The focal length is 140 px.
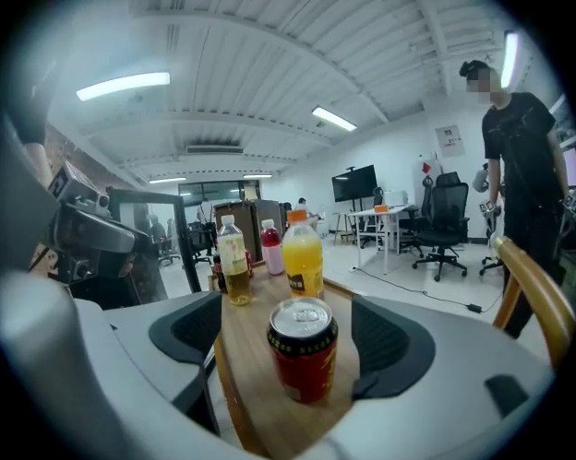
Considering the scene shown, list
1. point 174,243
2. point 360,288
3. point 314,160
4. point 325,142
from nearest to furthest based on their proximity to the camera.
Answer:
1. point 174,243
2. point 360,288
3. point 325,142
4. point 314,160

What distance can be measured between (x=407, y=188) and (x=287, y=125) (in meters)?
3.104

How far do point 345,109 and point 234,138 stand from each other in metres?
2.748

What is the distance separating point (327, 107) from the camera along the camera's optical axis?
2242mm

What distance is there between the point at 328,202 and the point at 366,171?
1.587 m

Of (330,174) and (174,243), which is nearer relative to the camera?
(174,243)

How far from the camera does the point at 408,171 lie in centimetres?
230.9

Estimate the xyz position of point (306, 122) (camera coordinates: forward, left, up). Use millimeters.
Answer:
(2766, -447, 2549)

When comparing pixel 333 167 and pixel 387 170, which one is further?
pixel 333 167

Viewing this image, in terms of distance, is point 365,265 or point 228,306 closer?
point 228,306

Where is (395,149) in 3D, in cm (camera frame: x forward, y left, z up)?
(242.9, -246.0, 182.8)

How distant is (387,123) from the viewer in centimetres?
240.4

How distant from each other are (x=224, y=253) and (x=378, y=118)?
424.1cm

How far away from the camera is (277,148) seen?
13.308ft

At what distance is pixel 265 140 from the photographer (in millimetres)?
3422

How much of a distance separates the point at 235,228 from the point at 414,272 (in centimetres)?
199.1

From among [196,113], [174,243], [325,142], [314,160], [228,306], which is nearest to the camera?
[228,306]

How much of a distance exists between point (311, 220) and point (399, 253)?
227.2cm

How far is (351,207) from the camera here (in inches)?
143.22

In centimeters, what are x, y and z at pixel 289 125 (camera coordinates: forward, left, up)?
(287.1, -3.3, 251.1)

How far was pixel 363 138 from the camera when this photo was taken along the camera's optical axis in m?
2.994

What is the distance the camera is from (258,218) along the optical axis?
1.752m

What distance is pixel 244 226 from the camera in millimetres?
1606
